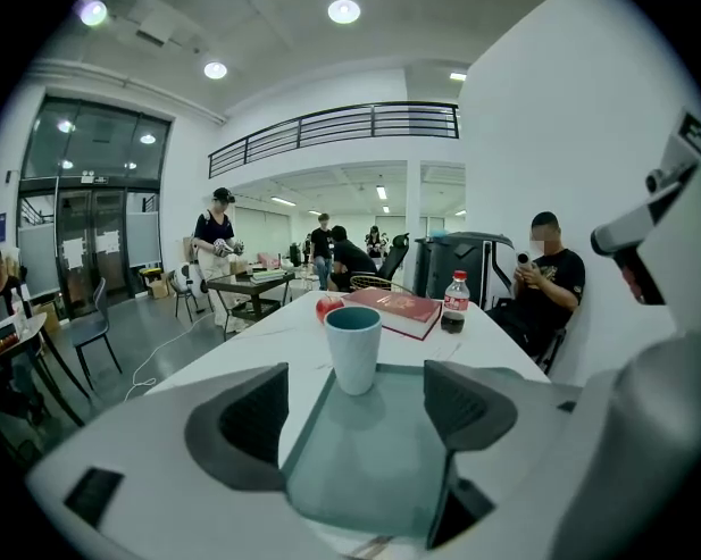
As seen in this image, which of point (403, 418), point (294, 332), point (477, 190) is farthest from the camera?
point (477, 190)

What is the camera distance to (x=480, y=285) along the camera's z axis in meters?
1.14

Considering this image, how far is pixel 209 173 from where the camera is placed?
3638mm

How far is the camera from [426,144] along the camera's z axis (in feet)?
7.34

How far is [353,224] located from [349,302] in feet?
21.12

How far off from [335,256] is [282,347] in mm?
1601

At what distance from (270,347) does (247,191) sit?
5.78 m

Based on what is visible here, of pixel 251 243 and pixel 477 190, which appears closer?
pixel 477 190

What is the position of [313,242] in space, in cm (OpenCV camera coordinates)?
(-73.7, -73.7, 328.5)

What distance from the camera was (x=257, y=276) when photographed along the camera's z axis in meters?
1.31

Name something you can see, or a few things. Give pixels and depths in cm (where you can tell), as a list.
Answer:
- tray [366,465]
- cup [355,347]: 20.3 cm

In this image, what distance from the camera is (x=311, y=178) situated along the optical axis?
3793 millimetres

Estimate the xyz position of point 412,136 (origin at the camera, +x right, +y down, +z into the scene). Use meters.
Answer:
(1.029, -2.400, 2.266)

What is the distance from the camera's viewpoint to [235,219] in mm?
4948

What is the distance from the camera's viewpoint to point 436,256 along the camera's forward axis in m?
1.32

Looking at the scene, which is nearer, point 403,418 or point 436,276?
point 403,418

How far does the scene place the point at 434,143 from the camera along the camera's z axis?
2.20 m

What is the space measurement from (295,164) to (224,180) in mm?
2270
